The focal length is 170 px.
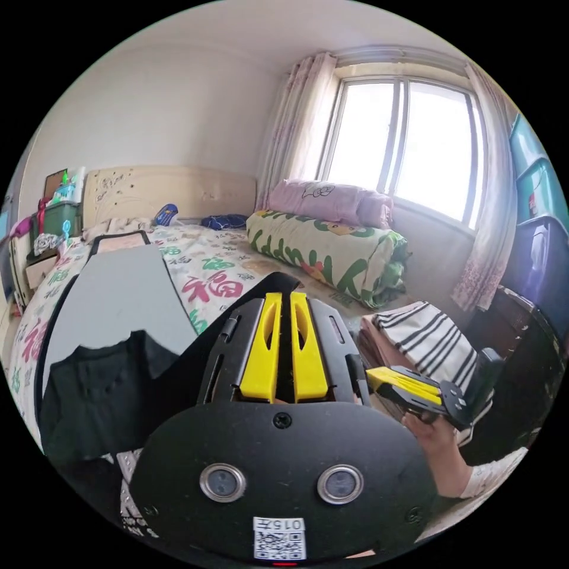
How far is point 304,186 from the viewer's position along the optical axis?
117.3 centimetres

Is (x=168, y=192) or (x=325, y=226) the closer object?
(x=325, y=226)

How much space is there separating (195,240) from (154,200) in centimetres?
120.5

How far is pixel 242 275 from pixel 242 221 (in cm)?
160.4

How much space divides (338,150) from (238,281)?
221.9 cm

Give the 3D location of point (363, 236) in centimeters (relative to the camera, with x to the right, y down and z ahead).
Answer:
(40.0, -29.2, 80.8)

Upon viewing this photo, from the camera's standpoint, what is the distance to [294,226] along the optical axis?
110.0cm

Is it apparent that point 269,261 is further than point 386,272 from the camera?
Yes

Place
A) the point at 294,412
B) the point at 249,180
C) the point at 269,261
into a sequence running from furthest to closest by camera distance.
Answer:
the point at 249,180 > the point at 269,261 > the point at 294,412

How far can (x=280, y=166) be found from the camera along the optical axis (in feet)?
5.935

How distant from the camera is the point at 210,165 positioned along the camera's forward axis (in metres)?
1.841

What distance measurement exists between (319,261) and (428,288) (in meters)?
1.042

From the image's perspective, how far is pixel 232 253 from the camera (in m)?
1.201

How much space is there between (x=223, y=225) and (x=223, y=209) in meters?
0.628

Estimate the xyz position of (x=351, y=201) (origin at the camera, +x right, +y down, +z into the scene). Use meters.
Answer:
(0.387, -0.540, 0.884)

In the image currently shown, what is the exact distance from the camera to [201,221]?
6.646ft

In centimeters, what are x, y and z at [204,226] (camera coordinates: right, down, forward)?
(-106.0, -82.9, 189.0)

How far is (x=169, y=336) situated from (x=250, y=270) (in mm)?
651

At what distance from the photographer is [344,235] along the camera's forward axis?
861 mm

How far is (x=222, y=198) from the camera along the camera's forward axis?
220.8cm

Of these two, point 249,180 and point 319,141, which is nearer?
point 319,141

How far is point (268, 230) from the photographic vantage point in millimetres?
1248

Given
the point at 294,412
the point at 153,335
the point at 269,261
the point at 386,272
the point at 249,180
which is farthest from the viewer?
the point at 249,180
